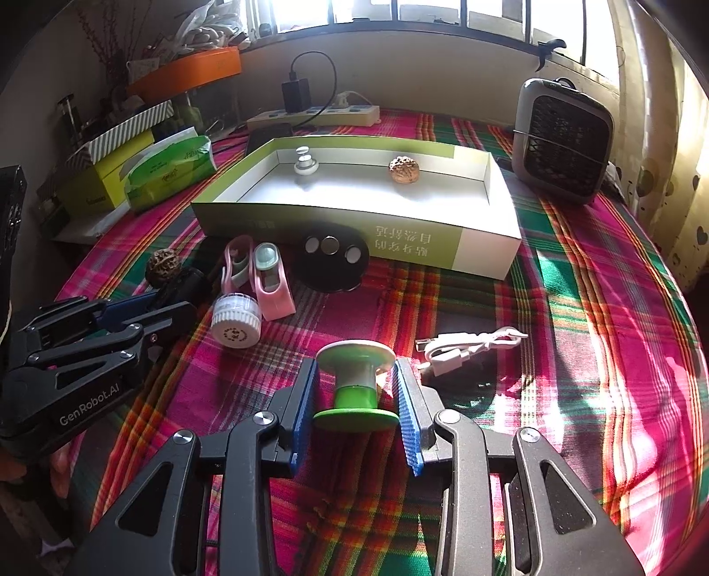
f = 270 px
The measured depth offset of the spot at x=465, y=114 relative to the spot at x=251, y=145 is 10.1 cm.
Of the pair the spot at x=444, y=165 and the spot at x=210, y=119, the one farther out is the spot at x=210, y=119.
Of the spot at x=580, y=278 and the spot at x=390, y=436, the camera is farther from the spot at x=580, y=278.
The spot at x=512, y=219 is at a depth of 14.1 cm.
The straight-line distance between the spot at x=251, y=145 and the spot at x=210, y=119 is 26.3 cm.
